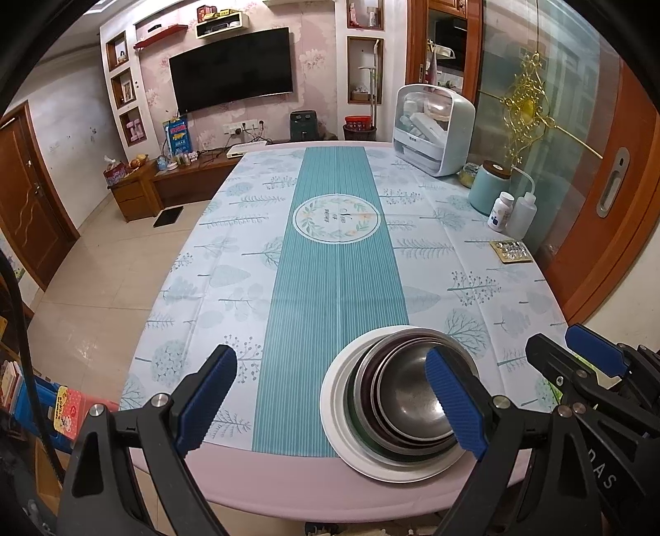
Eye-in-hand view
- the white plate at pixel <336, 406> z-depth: 30.2 cm
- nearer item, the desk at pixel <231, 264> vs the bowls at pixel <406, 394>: the bowls
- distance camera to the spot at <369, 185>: 69.3 cm
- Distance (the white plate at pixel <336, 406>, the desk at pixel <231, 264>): 34.9 cm
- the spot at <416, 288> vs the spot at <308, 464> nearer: the spot at <308, 464>
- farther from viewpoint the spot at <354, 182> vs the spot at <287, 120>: the spot at <287, 120>
